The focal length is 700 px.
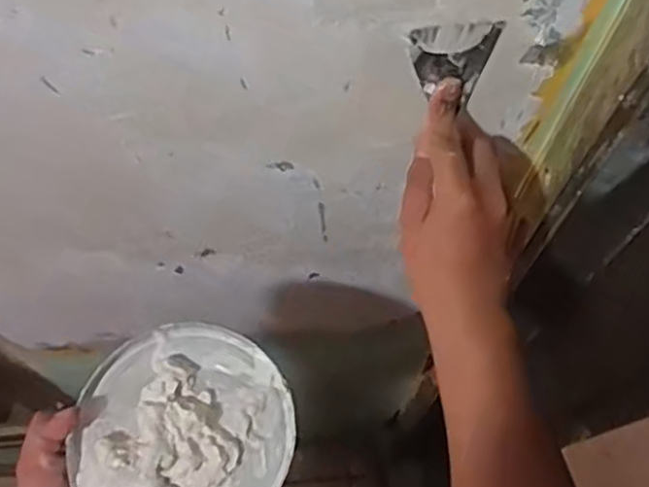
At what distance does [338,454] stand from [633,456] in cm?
125.0

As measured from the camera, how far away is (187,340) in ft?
1.74

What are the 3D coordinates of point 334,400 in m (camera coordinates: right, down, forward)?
(0.026, 0.369, 1.689)

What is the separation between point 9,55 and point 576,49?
0.33 m

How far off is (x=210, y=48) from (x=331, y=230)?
0.935ft

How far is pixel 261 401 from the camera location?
1.697 ft

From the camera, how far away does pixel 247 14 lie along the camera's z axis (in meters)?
0.38

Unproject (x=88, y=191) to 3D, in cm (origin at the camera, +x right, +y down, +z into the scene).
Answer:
(-18.6, -4.1, 55.8)

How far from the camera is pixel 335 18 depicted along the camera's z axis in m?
0.39

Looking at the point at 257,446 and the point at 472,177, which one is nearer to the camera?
the point at 472,177

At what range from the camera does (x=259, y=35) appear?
0.39 meters

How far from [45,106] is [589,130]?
346mm

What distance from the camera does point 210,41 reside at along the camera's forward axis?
0.40 m

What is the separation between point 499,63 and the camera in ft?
1.41

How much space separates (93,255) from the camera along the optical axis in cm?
65.1

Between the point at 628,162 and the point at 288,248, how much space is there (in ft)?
1.10

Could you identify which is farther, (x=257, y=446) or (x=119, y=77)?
(x=257, y=446)

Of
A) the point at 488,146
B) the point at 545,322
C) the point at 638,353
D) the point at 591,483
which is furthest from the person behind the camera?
the point at 545,322

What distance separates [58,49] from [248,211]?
0.812 ft

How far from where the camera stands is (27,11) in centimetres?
36.9

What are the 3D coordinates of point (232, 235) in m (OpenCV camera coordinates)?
(-0.084, -0.008, 0.649)

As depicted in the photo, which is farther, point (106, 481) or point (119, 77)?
point (106, 481)

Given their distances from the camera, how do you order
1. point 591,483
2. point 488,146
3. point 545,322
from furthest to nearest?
point 545,322, point 591,483, point 488,146
